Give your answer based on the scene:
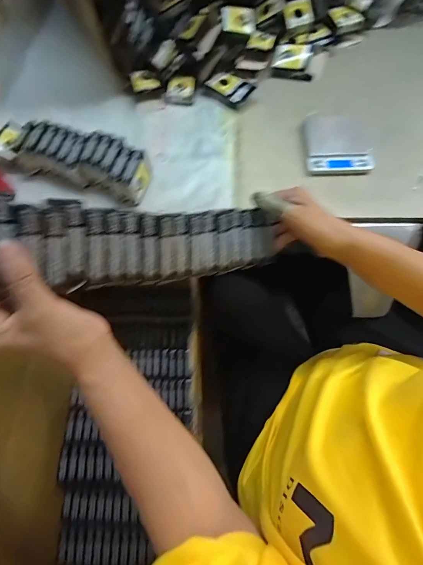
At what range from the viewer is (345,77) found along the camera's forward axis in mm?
637

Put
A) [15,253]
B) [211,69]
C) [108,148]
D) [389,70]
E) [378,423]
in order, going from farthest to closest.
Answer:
[389,70], [211,69], [108,148], [378,423], [15,253]

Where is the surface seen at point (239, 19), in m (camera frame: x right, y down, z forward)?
(0.057, -0.533, 0.578)

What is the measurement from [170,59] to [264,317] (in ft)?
1.799

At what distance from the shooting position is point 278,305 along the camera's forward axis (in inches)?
23.85

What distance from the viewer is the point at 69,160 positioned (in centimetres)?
47.8

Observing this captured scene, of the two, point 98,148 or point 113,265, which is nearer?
point 113,265

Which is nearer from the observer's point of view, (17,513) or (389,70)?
(17,513)

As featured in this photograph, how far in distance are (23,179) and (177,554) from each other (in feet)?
1.926

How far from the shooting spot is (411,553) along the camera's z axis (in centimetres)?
17.3

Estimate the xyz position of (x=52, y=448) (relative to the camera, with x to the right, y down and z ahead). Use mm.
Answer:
(-363, 375, 676)

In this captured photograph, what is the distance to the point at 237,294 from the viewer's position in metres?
0.616

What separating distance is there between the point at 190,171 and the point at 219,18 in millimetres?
322

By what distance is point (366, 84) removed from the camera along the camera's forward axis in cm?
66.5

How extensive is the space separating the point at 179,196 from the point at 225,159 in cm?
10.8

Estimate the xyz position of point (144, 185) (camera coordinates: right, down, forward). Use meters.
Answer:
(-0.116, -0.168, 0.499)

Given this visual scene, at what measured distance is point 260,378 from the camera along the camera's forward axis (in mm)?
593

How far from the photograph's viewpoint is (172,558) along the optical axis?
0.766 feet

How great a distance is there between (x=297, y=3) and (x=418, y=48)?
0.322m

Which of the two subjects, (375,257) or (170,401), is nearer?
(375,257)

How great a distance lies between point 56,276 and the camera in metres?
0.246

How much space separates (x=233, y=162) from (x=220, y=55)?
0.246m

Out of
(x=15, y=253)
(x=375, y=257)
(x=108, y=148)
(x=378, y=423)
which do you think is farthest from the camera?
(x=108, y=148)
